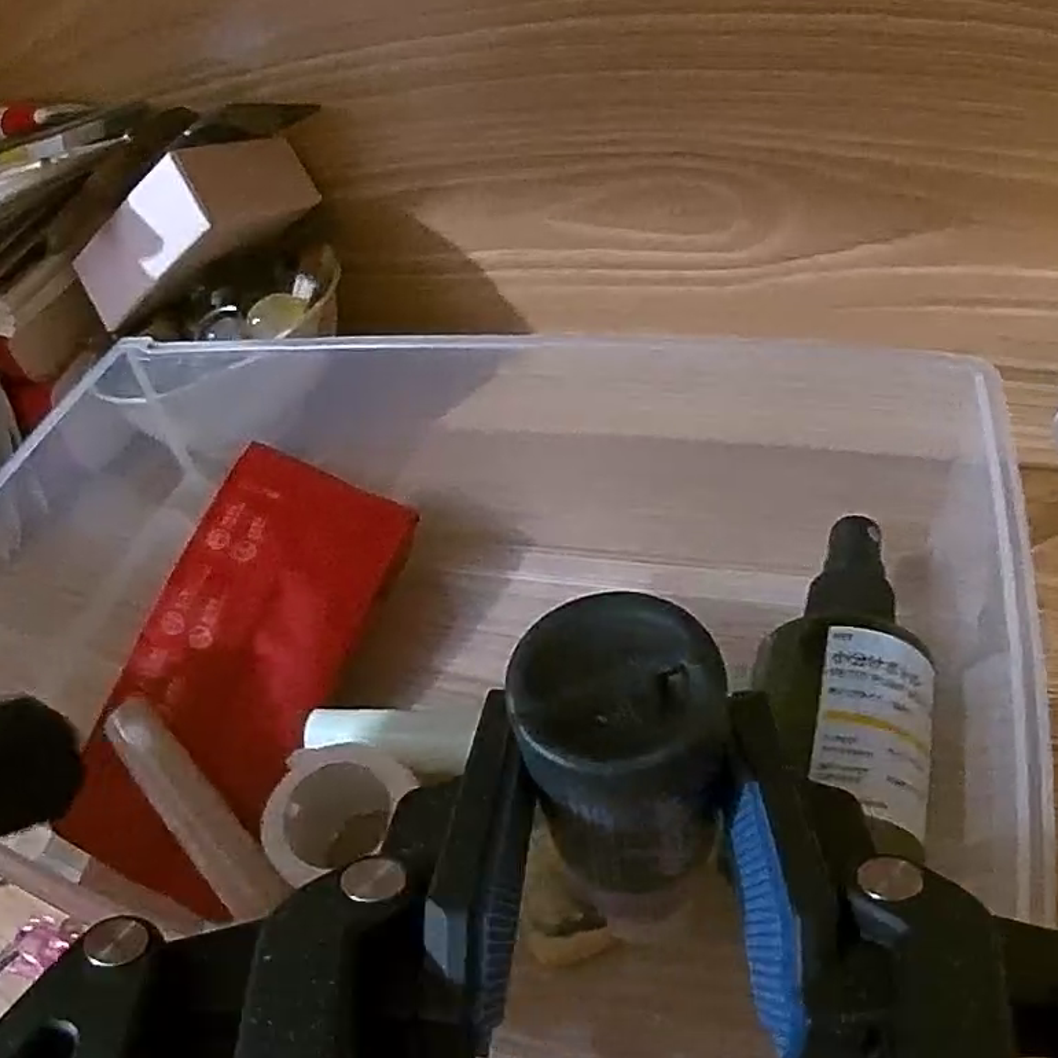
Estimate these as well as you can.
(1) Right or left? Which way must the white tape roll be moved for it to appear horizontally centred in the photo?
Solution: right
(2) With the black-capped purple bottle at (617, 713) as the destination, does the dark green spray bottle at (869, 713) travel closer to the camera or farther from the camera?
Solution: closer
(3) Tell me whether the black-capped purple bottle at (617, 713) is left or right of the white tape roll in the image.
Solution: right
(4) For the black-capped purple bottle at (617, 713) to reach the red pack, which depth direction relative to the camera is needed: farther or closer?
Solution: farther
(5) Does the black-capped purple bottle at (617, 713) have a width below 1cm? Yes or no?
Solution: No
